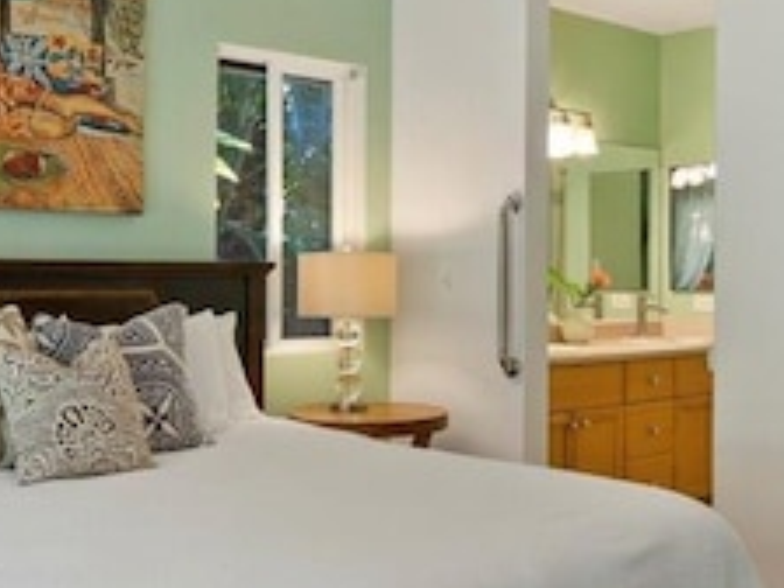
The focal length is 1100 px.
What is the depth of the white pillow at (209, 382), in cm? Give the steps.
Edges: (198, 313), (215, 438)
Actual span ~ 39.5 cm
Apparent span = sqrt((215 - 198)**2 + (438 - 313)**2) = 126 px
Distance = focal length * actual span / apparent span = 1100 * 39.5 / 126 = 344.8 cm
